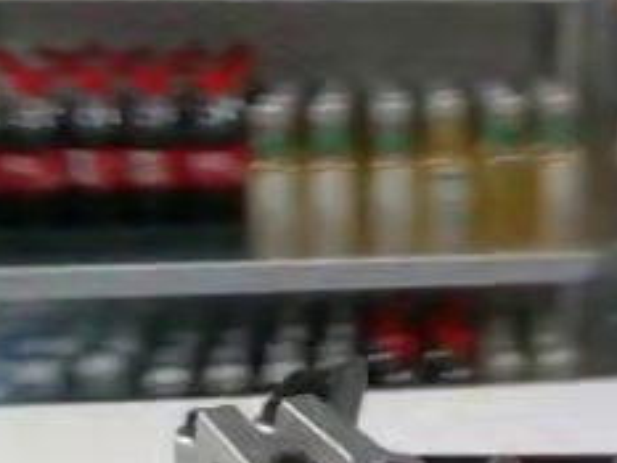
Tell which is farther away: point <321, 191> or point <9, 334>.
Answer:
point <9, 334>
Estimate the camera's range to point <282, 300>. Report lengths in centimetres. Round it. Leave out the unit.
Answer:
141
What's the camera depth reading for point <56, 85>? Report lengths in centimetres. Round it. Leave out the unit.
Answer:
115
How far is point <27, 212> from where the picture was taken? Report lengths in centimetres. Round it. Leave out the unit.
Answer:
115
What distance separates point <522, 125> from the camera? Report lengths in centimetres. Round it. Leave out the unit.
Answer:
112
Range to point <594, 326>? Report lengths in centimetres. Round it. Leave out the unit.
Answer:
111
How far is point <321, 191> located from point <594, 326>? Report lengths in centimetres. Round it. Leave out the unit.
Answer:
39
